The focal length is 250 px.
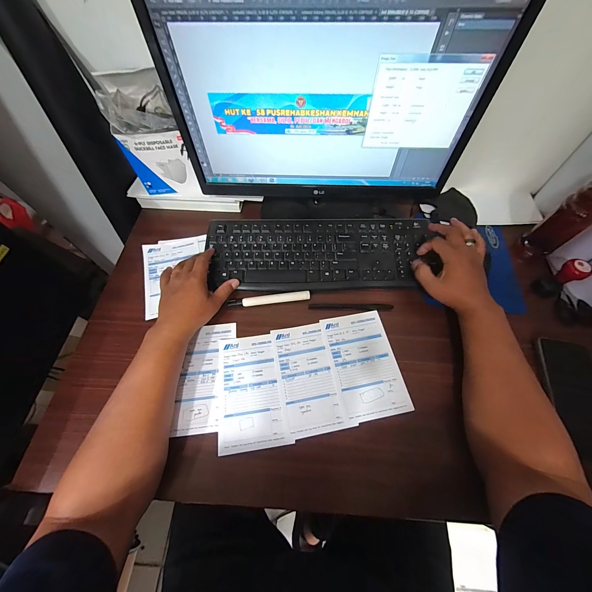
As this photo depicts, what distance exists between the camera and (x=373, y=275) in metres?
0.456

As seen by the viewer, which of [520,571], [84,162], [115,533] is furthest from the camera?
[84,162]

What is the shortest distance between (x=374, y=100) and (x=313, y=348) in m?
0.368

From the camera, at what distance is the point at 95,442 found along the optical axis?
0.945 ft

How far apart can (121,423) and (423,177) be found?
22.64 inches

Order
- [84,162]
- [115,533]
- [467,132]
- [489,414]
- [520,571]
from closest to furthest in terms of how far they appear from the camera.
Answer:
[520,571] < [115,533] < [489,414] < [467,132] < [84,162]

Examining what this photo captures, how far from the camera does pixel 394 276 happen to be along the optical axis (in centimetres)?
45.4

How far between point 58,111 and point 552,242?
87.3 cm

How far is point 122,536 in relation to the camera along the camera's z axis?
27.1cm

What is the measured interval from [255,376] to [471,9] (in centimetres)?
51.7

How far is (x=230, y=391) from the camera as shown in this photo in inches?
15.09

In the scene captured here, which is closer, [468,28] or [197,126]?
[468,28]

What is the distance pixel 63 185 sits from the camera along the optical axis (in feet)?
1.864

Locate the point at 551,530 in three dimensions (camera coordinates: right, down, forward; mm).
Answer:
(230, 211, 225)

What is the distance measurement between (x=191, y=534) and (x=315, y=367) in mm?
387

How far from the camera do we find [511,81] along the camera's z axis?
1.406 ft

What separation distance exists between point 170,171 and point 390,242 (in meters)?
0.438

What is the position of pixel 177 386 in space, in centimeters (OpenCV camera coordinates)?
(-18.1, 13.8, 38.3)

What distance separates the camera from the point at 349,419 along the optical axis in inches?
14.23

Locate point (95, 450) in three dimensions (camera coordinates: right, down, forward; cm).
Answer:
(-22.6, 17.4, 28.3)

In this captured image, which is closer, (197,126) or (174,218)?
(197,126)

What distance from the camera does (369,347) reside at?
0.413 metres

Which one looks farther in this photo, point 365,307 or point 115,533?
point 365,307
